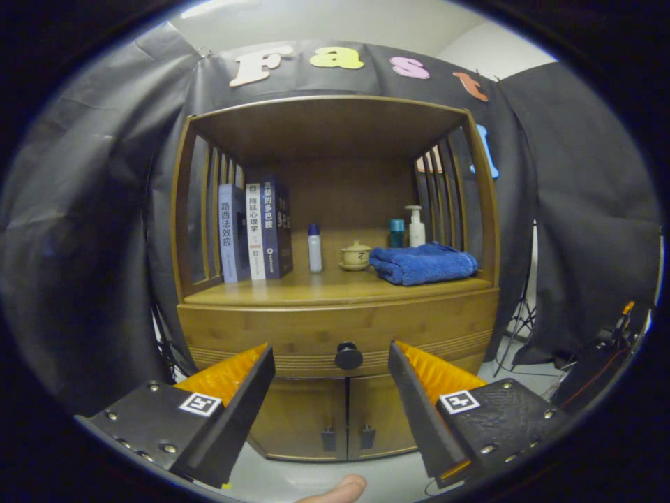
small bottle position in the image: [315, 249]
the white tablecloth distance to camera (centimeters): white tablecloth not visible
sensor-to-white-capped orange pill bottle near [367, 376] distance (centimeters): can't see any white-capped orange pill bottle
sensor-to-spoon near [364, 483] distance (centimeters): spoon not found
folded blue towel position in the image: [423, 264]
